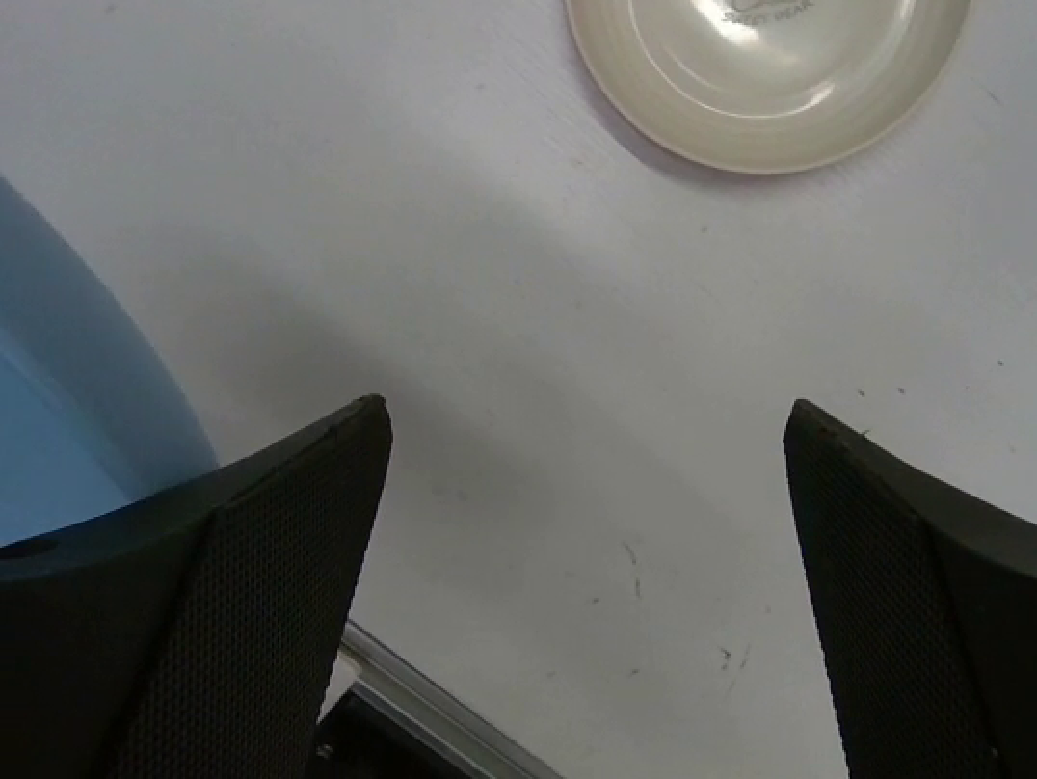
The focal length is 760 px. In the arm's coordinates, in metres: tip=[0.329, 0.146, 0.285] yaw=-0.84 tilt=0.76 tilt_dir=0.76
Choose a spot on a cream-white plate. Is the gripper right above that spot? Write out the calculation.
Cream-white plate: at (768, 2)
Going straight down, the gripper lands at: (623, 296)
Offset right in the image ≈ 0.074 m
Offset up in the image ≈ 0.155 m
Image right, in the arm's axes = (cos(yaw), sin(yaw)) = (cos(-0.84), sin(-0.84)) = (0.667, -0.745)
Image up, in the arm's axes = (-sin(yaw), cos(yaw)) = (0.745, 0.667)
Move = offset right × image right + offset up × image up = 0.074 × (0.667, -0.745) + 0.155 × (0.745, 0.667) = (0.165, 0.048) m
Goal = tip + move = (0.329, 0.146) + (0.165, 0.048) = (0.494, 0.194) m
Length of the move = √(0.165² + 0.048²) = 0.172 m
Lined up (within 0.02 m)? 0.172 ≥ 0.02, so no
